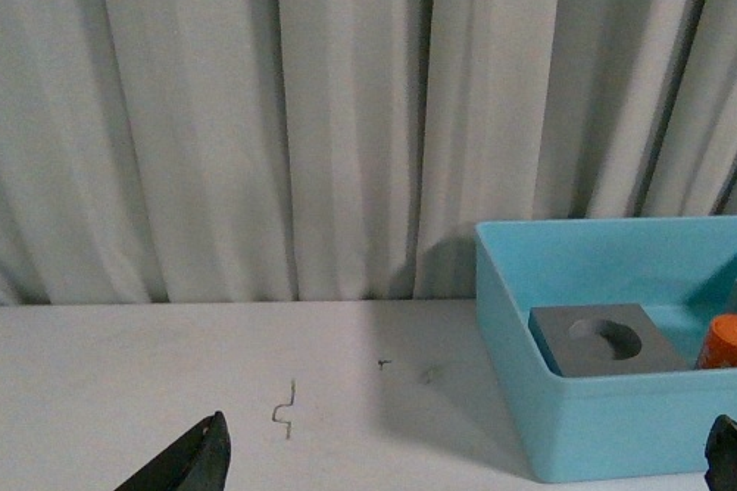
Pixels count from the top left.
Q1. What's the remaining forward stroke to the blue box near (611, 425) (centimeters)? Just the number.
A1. 21

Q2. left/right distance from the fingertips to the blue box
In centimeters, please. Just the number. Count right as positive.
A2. +13

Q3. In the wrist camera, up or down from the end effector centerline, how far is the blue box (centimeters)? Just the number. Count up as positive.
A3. -19

